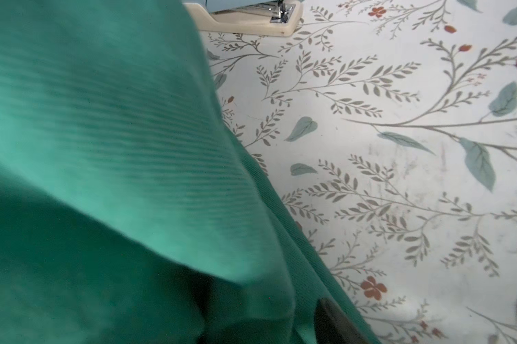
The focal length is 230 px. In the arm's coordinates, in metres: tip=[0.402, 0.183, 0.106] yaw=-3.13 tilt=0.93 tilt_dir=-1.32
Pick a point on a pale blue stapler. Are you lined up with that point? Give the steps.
Pale blue stapler: at (230, 4)
Spot straight below the gripper: (280, 302)
Gap right in the picture ~ -0.032 m
Gap up in the picture ~ 0.280 m
Picture right, in the arm's axes = (cos(yaw), sin(yaw)) = (cos(-3.13), sin(-3.13)) = (-1.000, -0.012)
Picture up, in the arm's axes = (-sin(yaw), cos(yaw)) = (0.012, -1.000)
Move = gap right * picture right + gap up * picture up = -0.032 * (-1.000, -0.012) + 0.280 * (0.012, -1.000) = (0.035, -0.280) m
New position = tip + move = (0.402, 0.183) + (0.035, -0.280) = (0.437, -0.097) m
Length of the move = sqrt(0.035**2 + (-0.280)**2) = 0.282 m
Lined up (within 0.02 m)? 0.282 >= 0.02, so no
